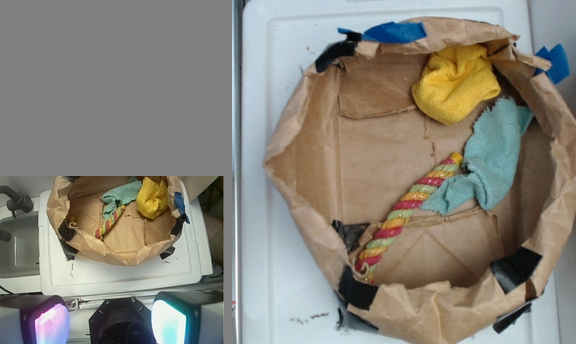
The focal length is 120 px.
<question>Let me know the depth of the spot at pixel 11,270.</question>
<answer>312 millimeters or so.</answer>
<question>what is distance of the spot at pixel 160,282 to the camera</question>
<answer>About 278 millimeters from the camera.</answer>
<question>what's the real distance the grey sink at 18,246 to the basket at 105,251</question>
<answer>Close to 297 millimeters.</answer>
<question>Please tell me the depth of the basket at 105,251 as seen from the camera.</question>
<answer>It's 171 millimeters away.</answer>
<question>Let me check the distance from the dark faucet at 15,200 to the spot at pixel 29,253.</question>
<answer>approx 145 millimeters</answer>
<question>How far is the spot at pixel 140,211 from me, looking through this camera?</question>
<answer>Estimated at 269 millimeters.</answer>
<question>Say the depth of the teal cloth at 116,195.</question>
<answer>It's roughly 285 millimeters from the lens.</answer>
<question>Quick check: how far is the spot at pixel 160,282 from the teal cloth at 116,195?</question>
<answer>roughly 241 millimeters</answer>
